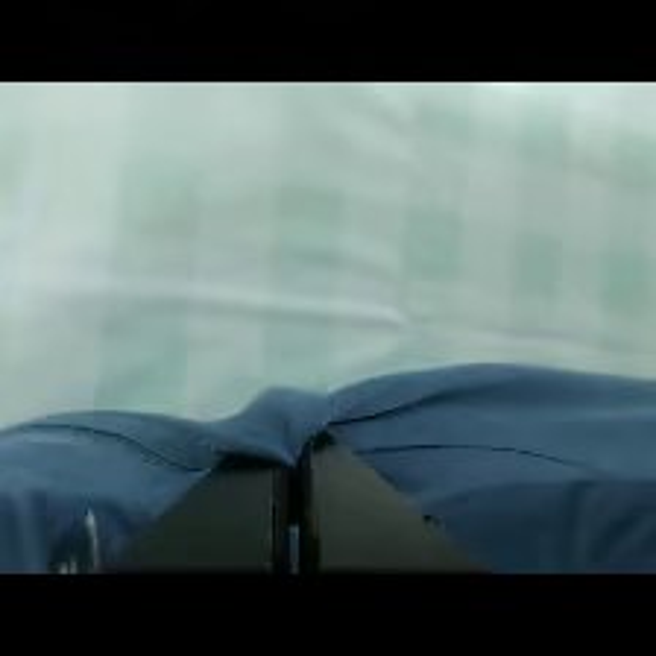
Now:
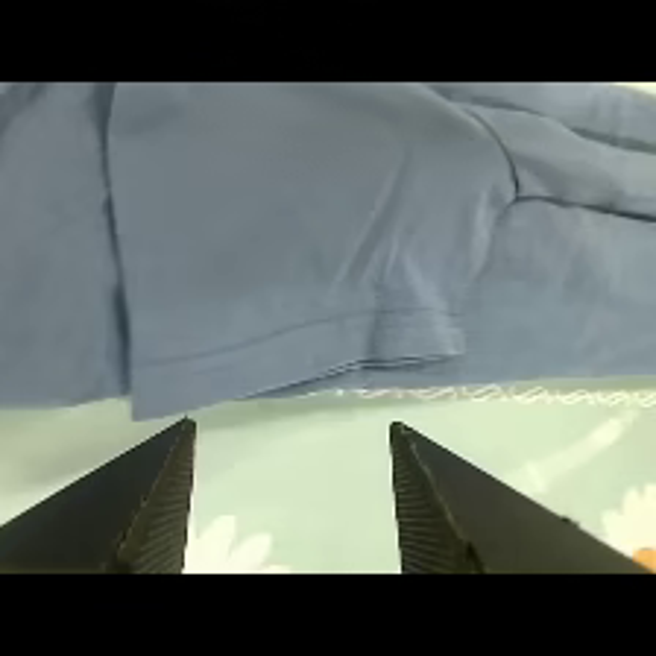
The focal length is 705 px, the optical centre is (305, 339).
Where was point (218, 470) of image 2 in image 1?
out of view
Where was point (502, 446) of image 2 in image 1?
out of view
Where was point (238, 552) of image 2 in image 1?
out of view
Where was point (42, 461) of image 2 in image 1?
out of view
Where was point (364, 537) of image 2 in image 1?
out of view
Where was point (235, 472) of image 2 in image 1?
out of view
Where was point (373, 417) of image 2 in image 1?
out of view
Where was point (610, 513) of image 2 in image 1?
out of view
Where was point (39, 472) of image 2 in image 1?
out of view
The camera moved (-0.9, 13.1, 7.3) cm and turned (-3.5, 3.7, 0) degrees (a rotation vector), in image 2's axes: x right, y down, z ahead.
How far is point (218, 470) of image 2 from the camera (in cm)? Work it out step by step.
Same point in image 1: out of view, so can't triangulate
Estimated depth ≈ 29.5 cm
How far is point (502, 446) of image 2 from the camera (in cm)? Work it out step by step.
Same point in image 1: out of view, so can't triangulate
Estimated depth ≈ 37.3 cm
